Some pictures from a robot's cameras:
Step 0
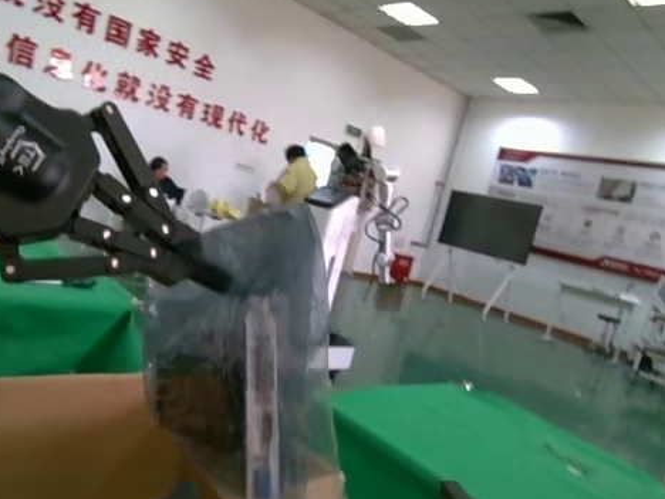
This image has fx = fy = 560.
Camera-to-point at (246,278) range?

About 0.30 m.

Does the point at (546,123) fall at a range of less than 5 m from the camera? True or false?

False

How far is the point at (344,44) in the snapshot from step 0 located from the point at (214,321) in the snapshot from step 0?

Roughly 7.93 m.

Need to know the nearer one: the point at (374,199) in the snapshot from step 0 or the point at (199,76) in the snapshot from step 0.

the point at (374,199) in the snapshot from step 0

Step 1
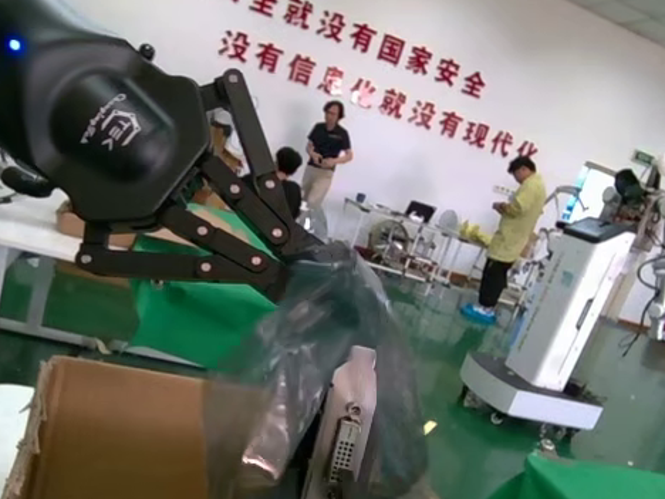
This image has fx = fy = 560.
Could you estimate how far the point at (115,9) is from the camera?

Roughly 5.82 m from the viewpoint.

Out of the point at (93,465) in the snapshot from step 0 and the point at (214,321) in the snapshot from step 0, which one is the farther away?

The point at (93,465) in the snapshot from step 0 is more distant.

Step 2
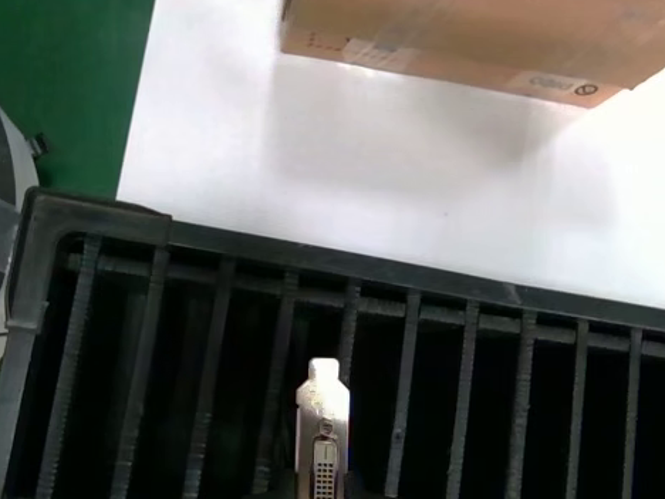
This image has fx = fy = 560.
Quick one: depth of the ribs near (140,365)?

About 0.29 m from the camera.

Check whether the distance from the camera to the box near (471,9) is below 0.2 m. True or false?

False

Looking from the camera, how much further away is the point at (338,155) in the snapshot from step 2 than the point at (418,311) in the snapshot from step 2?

That's about 0.14 m.

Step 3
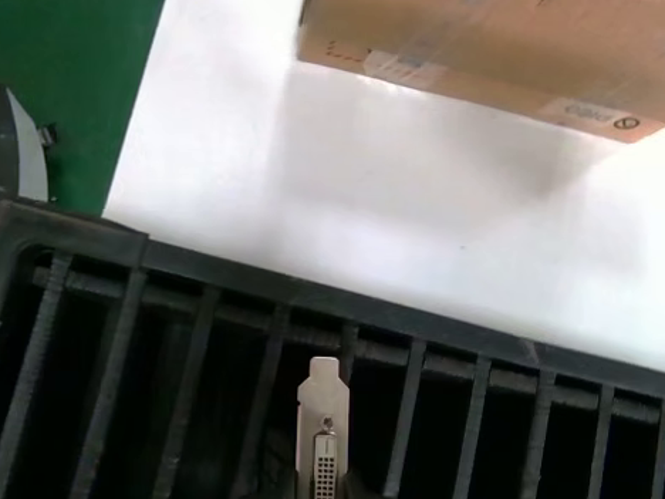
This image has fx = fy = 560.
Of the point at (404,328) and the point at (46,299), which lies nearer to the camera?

The point at (46,299).

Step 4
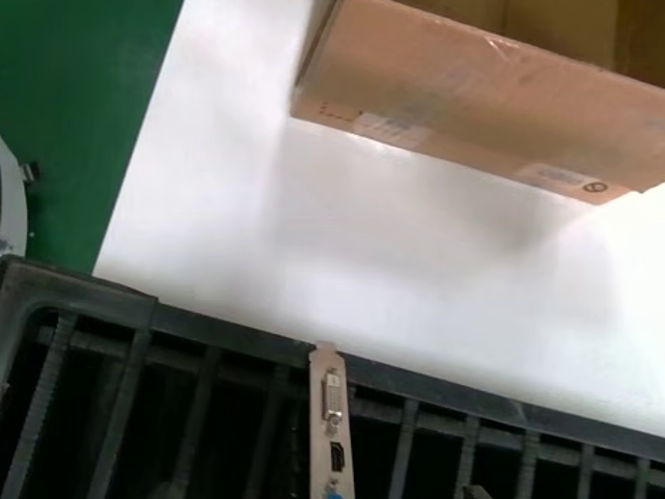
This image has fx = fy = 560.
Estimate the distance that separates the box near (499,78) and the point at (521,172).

About 0.14 m, straight-line.

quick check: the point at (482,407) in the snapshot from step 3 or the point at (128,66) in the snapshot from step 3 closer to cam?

The nearer one is the point at (482,407) in the snapshot from step 3.

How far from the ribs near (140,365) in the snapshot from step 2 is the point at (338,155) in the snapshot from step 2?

About 0.26 m, straight-line.

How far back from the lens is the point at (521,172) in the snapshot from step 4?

That's 0.50 m.

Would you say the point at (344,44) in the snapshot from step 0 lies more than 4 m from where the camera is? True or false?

True

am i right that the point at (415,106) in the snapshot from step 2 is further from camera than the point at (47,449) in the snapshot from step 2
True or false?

True

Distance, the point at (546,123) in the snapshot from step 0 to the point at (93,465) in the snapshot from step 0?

Looks like 8.43 m.

